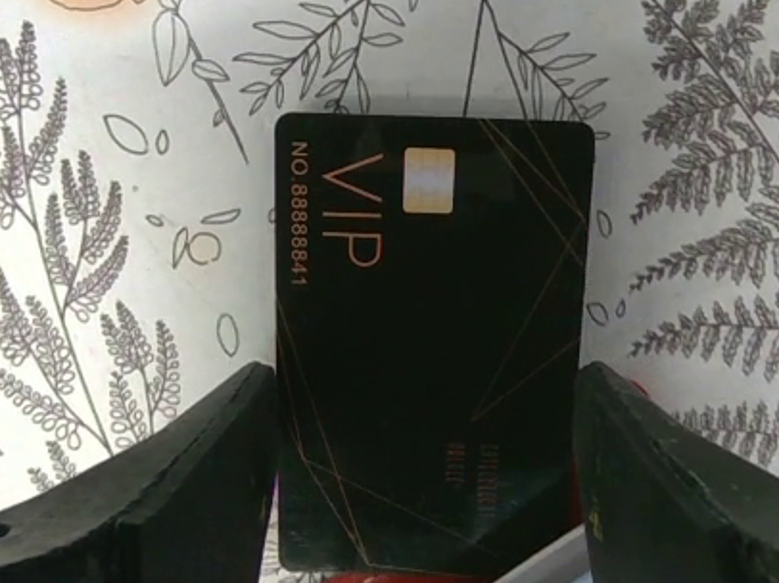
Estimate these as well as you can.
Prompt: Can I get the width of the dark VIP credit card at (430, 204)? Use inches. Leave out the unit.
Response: 2.1

